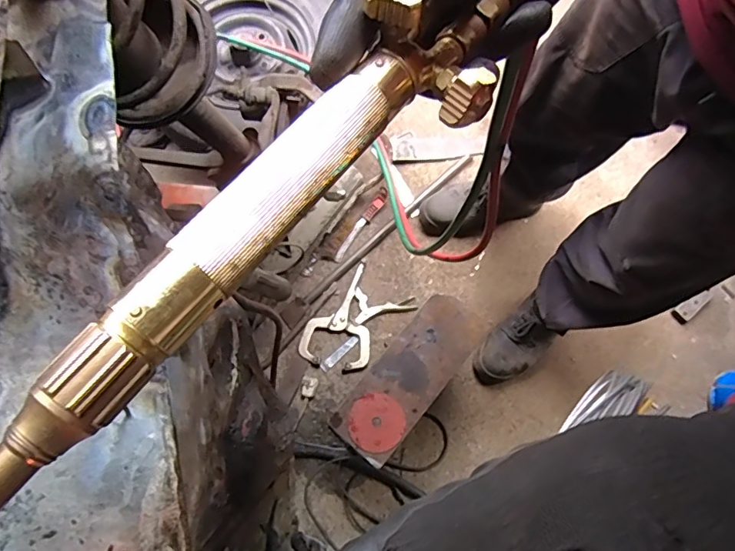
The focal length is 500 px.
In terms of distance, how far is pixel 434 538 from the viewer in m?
0.148

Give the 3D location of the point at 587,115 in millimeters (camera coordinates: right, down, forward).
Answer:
(309, -224, 706)

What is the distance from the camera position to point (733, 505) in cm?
13.8

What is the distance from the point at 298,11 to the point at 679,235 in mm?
1089

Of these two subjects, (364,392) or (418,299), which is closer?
(364,392)

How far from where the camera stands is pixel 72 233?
0.236 metres

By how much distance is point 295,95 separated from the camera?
2.432 ft

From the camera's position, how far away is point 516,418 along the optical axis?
1.136 m

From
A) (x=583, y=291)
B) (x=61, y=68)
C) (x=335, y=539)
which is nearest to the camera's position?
(x=61, y=68)

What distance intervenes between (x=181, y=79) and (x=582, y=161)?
69.4 centimetres

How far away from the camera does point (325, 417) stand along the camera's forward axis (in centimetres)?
114.4

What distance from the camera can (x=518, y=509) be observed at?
143mm

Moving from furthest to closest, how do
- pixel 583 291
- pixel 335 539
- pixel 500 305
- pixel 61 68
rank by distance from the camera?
1. pixel 500 305
2. pixel 335 539
3. pixel 583 291
4. pixel 61 68

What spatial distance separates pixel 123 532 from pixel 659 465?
8.93 inches

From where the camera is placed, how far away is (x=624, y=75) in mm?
634

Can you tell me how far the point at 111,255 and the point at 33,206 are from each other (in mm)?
40

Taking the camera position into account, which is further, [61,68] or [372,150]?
[372,150]

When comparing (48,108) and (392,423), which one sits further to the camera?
(392,423)

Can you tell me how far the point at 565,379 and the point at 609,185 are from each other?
1.704ft

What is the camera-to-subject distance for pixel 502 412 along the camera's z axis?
114.4 centimetres

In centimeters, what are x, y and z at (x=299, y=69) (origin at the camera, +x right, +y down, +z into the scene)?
(-16.9, -51.3, 125.4)

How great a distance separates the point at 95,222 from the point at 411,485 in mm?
1020

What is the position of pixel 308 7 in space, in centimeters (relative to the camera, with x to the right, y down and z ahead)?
(-15.3, -69.4, 130.3)
